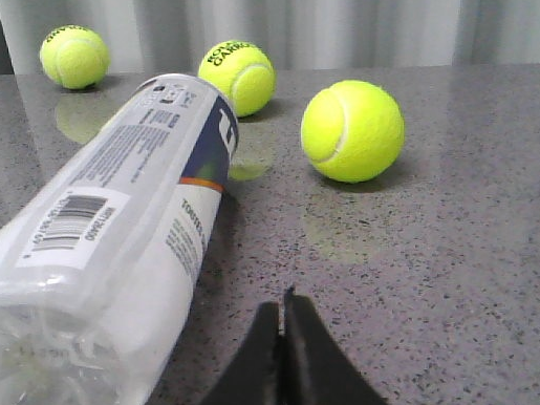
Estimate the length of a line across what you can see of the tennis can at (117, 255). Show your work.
Actual size ≈ 6.7 cm
Edges: (23, 208), (192, 293)
Size in the image = sqrt((192 - 23)^2 + (293 - 208)^2) = 189 px
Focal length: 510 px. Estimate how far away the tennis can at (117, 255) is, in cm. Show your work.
Distance = focal length * actual size / size in the image = 510 * 6.7 / 189 = 18.1 cm
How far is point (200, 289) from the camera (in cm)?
24.9
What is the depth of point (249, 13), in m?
0.616
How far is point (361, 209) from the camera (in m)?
0.311
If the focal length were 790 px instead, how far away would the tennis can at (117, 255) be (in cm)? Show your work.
Distance = focal length * actual size / size in the image = 790 * 6.7 / 189 = 28.0 cm
